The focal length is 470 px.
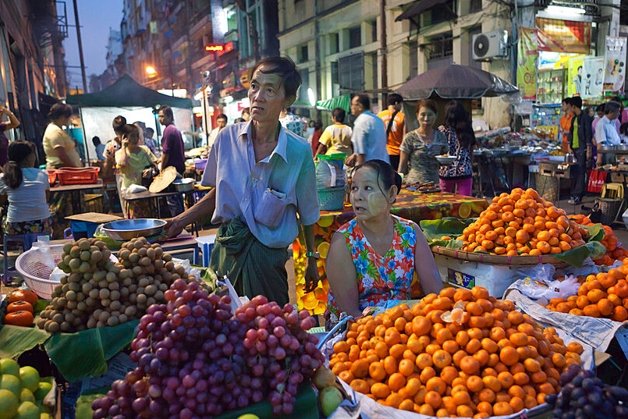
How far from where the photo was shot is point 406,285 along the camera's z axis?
9.22ft

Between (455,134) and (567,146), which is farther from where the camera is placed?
(567,146)

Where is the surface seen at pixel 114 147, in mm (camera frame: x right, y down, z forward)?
(-3907, -1220, 9340)

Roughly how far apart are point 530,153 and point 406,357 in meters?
10.7

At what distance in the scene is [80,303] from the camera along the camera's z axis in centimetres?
182

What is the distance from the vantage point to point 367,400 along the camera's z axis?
1652mm

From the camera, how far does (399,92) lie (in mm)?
10220

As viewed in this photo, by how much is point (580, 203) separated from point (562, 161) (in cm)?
102

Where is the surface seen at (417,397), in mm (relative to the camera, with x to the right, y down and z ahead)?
(377, 682, 1680)

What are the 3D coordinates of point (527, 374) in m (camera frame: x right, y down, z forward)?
(0.79, 0.61, 1.71)

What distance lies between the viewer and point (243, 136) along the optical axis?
2.77 m

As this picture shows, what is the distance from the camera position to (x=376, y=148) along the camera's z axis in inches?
250

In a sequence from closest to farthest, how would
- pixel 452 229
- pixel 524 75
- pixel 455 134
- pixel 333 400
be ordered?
pixel 333 400, pixel 452 229, pixel 455 134, pixel 524 75

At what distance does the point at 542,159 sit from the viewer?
1066 cm

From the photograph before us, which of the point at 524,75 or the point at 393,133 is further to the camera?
the point at 524,75

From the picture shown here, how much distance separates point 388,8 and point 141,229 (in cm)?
1829

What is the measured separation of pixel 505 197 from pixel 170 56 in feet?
209

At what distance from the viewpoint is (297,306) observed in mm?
4322

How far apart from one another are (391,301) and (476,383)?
3.10ft

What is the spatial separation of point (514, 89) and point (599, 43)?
7429mm

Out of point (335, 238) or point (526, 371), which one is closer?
point (526, 371)

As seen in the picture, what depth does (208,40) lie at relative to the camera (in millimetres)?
42437

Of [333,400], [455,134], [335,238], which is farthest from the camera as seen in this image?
[455,134]
